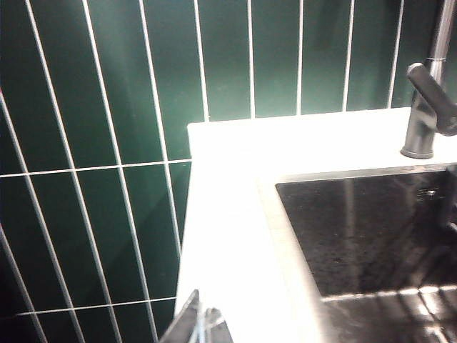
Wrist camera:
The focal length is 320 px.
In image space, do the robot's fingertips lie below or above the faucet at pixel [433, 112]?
Below.
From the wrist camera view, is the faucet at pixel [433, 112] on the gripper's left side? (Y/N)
N
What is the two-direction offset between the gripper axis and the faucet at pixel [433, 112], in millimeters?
264 mm right, then 57 mm down.
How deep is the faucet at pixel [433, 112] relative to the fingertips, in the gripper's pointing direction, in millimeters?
345 mm forward.
